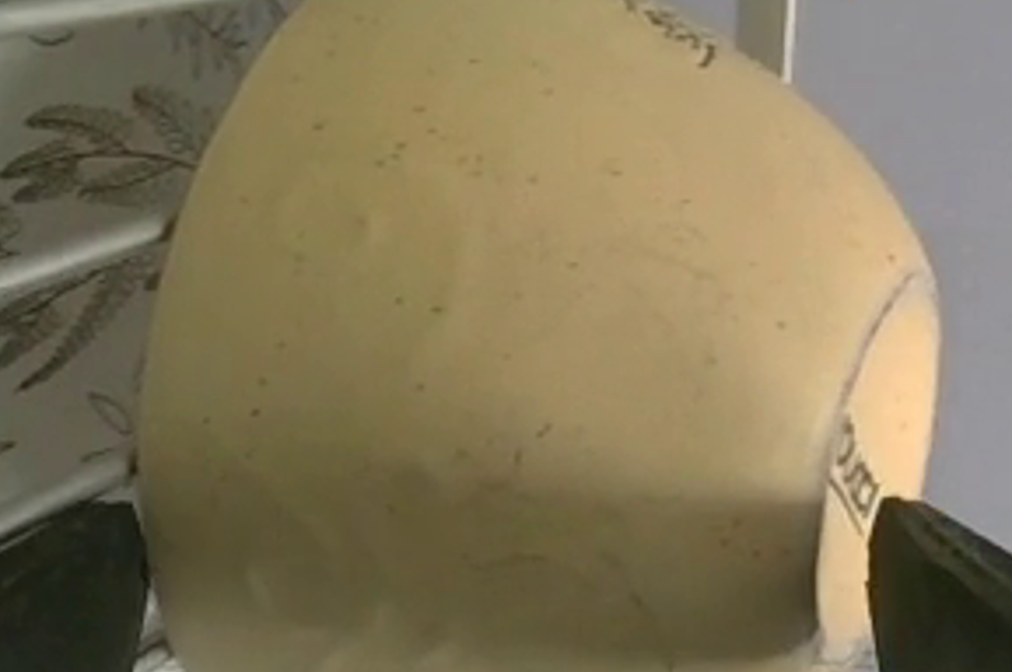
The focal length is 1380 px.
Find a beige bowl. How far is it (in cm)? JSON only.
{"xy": [537, 393], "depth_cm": 13.2}
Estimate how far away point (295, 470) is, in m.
0.14
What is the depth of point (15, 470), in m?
0.19
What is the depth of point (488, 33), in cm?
14.6
